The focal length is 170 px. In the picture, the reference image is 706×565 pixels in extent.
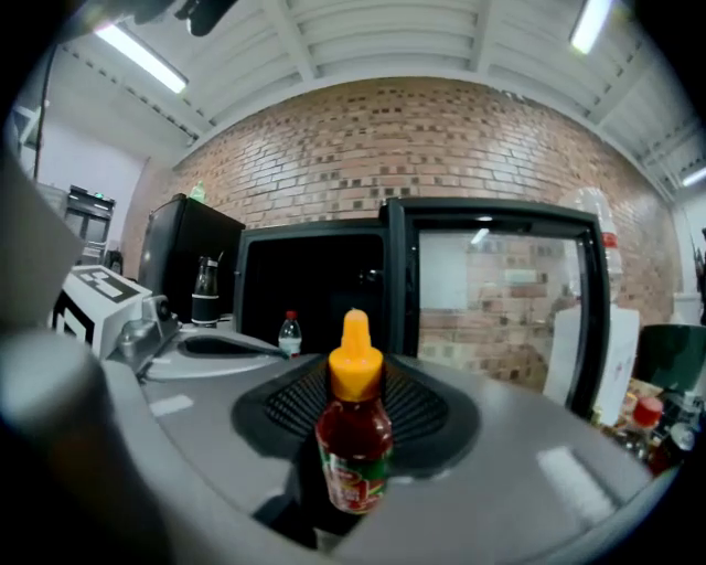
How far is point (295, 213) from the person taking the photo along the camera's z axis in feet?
2.55

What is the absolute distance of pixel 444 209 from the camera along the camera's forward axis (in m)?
0.20

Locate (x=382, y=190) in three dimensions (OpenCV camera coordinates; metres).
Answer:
(0.125, -0.383, 0.691)

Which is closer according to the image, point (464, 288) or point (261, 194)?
point (464, 288)

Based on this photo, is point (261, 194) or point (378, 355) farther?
point (261, 194)

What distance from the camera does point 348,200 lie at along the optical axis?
72.2 cm

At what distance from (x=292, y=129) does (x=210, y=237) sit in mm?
891

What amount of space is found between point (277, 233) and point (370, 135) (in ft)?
2.67

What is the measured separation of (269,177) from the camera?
33.52 inches

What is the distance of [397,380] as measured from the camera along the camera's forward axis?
0.08 metres

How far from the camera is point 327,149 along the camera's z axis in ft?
2.56

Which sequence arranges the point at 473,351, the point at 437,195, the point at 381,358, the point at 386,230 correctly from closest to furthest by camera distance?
the point at 381,358, the point at 473,351, the point at 386,230, the point at 437,195

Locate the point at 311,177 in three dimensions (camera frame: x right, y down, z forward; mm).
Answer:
(-222, -516, 780)

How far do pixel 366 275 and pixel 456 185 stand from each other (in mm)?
651

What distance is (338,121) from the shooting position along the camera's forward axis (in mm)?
792

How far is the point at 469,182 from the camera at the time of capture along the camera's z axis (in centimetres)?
60.8

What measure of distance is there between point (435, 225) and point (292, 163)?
0.95 metres
